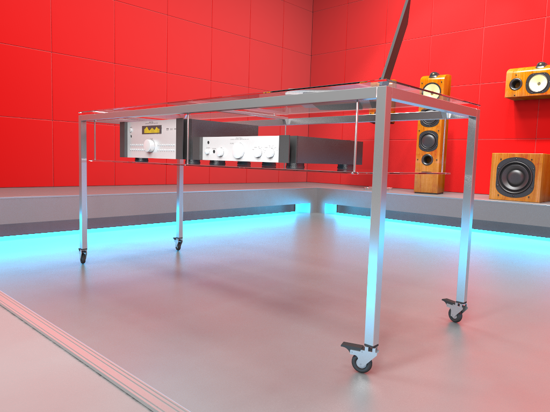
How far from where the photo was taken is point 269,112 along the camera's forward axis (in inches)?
72.0

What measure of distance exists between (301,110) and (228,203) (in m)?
2.21

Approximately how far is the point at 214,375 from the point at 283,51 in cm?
470

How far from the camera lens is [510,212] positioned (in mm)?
3454

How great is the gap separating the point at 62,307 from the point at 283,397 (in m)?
0.90

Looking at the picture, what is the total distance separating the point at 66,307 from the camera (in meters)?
1.57

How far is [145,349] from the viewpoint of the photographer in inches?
48.9

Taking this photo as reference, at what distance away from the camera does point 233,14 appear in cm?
474

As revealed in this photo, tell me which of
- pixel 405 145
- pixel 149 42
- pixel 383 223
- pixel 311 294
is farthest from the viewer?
pixel 405 145

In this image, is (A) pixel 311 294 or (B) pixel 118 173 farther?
(B) pixel 118 173

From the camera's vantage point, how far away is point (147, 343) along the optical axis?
4.21 ft

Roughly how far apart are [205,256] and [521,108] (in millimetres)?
3170

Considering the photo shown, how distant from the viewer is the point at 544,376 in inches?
45.4

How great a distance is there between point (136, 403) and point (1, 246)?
2.44m

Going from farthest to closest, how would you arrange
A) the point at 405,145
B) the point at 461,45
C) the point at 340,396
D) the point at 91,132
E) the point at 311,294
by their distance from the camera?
the point at 405,145
the point at 461,45
the point at 91,132
the point at 311,294
the point at 340,396

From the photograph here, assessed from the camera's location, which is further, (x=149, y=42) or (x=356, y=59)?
(x=356, y=59)

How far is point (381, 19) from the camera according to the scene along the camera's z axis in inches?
196

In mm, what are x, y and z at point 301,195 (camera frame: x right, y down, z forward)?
(246, -99, 4504)

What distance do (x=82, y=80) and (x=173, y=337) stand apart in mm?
2994

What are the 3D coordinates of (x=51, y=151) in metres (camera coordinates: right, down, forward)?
(-1.69, -0.41, 3.59)

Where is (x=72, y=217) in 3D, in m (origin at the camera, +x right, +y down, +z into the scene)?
(-1.25, 0.07, 2.94)

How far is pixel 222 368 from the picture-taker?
1146 mm

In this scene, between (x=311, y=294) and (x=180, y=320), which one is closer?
(x=180, y=320)
